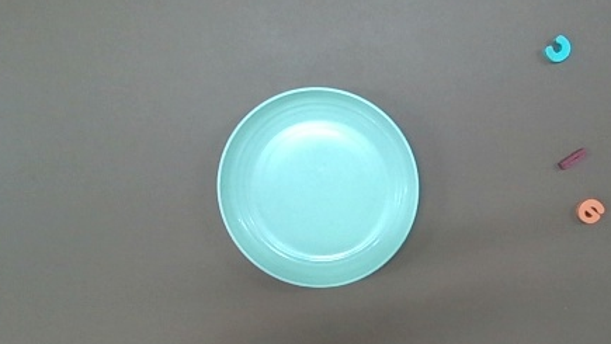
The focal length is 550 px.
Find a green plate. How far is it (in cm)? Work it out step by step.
Location: (319, 187)
Endpoints: (318, 87), (318, 287)
Size in the image = 287 − 87 = 200 px
Real size ≈ 19.6 cm
Depth = focal length × real size / size in the image = 550 × 19.6 / 200 = 53.9 cm
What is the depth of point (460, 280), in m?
0.58
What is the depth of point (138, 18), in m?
0.52
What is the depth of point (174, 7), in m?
0.52
